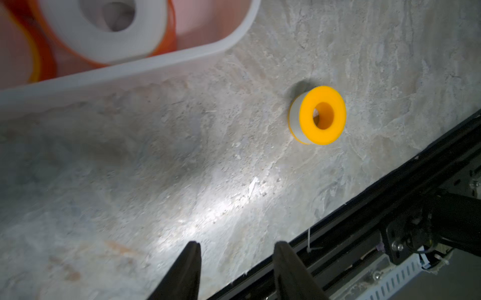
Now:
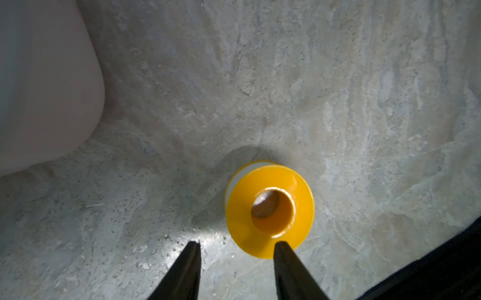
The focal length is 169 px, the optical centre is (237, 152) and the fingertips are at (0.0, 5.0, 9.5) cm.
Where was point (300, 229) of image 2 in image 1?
[338, 128]
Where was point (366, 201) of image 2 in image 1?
[367, 126]
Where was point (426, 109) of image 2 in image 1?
[401, 71]
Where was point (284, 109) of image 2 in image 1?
[324, 60]
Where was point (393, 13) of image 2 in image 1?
[384, 7]
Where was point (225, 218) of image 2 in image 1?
[288, 127]
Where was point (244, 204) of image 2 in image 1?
[309, 108]
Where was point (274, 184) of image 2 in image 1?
[325, 99]
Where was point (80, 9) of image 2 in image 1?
out of view
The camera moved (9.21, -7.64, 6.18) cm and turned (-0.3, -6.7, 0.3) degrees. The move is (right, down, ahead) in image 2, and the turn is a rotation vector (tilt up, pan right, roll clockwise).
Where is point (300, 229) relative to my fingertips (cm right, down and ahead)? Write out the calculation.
Match in image 1: (338, 128)
Lens distortion: small
Corrected for the turn = (338, 128) rotated by (0.3, 6.7, -0.3) degrees = (367, 124)
Parallax in y = 124 - 229 = -105 px
Pixels from centre = 124 - 152 = -28 px
Depth = (focal length * move down - pixels from centre * move ahead) / parallax = (169 * (-7.64) - (-28) * 6.18) / (-105) = (-1291.16 - (-173.04)) / (-105) = -1118.12 / (-105) = 10.6 cm
Right of the camera: about 4.0 cm
Down from the camera: about 4.6 cm
From the fingertips = (right, down, depth) - fingertips = (4.0, 4.6, 10.6) - (0.0, 5.0, 9.5) = (4.0, -0.4, 1.1) cm
Would closing now pinch that exact spot? maybe
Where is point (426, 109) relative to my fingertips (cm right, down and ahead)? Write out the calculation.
Match in image 1: (401, 71)
Lens distortion: small
Corrected for the turn = (401, 71) rotated by (0.3, 6.7, -0.3) degrees = (445, 58)
Parallax in y = 58 - 109 = -51 px
Pixels from centre = 58 - 152 = -94 px
Depth = (focal length * move down - pixels from centre * move ahead) / parallax = (169 * (-7.64) - (-94) * 6.18) / (-51) = (-1291.16 - (-580.92)) / (-51) = -710.24 / (-51) = 13.9 cm
Right of the camera: about 15.7 cm
Down from the camera: about -3.3 cm
From the fingertips = (right, down, depth) - fingertips = (15.7, -3.3, 13.9) - (0.0, 5.0, 9.5) = (15.7, -8.3, 4.4) cm
Would closing now pinch that exact spot? no
